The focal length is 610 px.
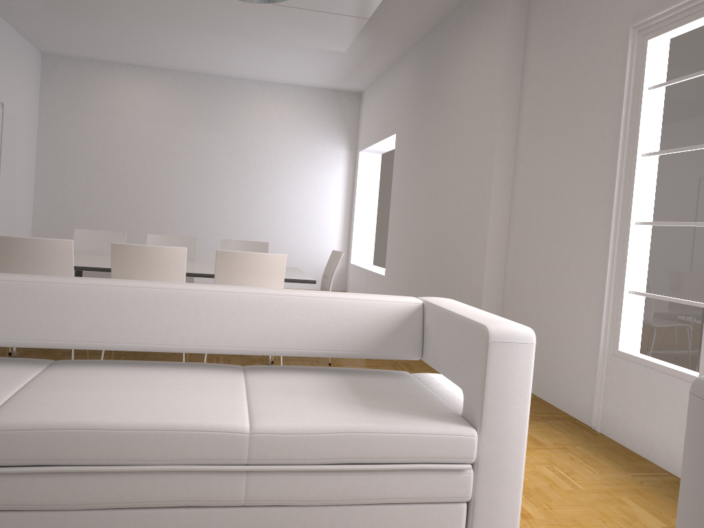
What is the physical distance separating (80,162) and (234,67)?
2.93 meters

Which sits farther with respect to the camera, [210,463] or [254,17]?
[254,17]

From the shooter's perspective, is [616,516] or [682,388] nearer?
[616,516]

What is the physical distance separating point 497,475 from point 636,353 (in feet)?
6.32

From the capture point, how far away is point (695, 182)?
126 inches

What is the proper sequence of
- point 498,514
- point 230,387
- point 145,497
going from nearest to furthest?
point 145,497
point 498,514
point 230,387

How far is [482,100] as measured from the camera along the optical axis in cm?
545

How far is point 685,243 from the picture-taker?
3244mm

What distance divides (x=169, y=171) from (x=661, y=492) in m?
8.85

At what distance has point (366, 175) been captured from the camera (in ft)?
34.6

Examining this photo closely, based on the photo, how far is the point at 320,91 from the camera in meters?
10.5

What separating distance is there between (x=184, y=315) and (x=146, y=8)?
5.29 metres

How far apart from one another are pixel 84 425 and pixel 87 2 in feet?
19.9

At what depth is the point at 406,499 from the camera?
1976 mm

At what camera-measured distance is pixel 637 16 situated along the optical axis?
3685mm

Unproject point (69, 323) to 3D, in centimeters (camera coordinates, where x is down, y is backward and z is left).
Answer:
(28, -232, 108)

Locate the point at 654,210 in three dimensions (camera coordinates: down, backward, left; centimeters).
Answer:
(-23, -349, -173)

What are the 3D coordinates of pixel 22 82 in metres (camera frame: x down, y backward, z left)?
(-2.45, -8.84, 4.78)

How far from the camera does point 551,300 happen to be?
4.43 meters

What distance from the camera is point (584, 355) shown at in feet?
13.1

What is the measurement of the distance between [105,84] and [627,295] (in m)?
8.87

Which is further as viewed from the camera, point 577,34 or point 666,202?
point 577,34

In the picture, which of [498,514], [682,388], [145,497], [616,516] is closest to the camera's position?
[145,497]
